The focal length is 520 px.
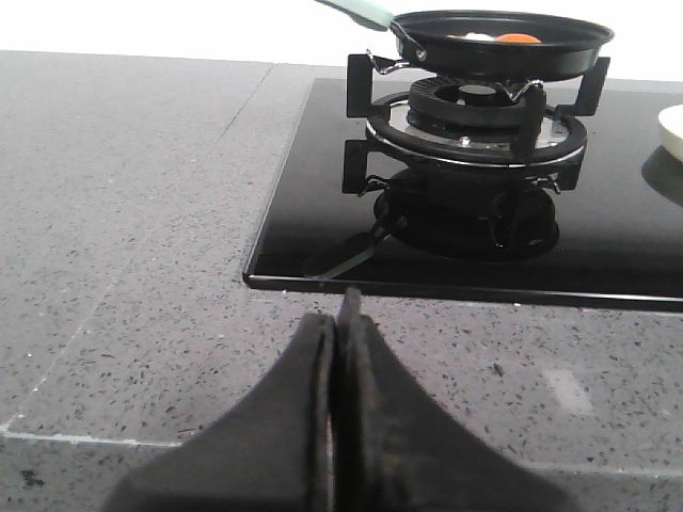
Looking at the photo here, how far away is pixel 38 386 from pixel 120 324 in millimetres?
39

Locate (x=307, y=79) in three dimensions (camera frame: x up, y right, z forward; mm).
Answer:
(182, -41, 625)

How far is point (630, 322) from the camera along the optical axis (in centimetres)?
23.3

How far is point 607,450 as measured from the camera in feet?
0.567

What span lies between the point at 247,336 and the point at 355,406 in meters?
0.133

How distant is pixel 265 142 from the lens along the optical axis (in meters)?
0.425

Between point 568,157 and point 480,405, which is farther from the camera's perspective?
point 568,157

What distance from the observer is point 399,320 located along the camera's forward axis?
0.228 m

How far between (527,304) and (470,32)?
0.318m

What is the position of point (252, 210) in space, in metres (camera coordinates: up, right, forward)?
(0.013, -0.054, 0.316)

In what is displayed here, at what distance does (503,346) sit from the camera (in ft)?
0.709

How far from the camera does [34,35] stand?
68.7 cm

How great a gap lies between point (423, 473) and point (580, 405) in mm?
152

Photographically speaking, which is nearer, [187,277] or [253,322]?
[253,322]

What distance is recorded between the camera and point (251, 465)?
0.060m

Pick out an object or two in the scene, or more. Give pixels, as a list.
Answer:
- black pan (503,42)

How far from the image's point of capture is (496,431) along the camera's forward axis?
0.178 metres

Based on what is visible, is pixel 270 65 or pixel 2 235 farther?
pixel 270 65
